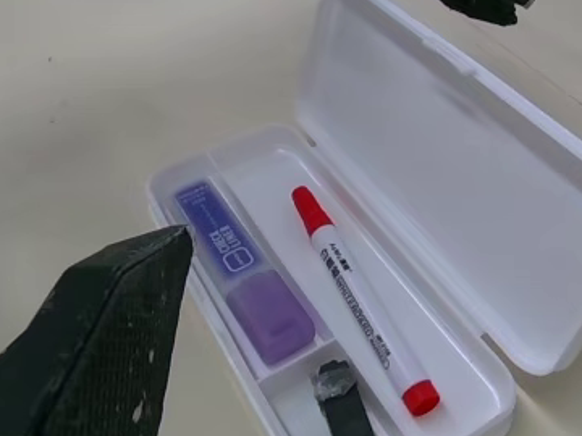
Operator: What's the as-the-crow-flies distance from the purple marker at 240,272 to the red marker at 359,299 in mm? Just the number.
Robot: 55
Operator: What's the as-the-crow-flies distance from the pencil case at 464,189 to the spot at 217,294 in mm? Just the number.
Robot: 121
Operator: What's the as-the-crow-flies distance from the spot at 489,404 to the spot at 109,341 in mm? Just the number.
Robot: 212
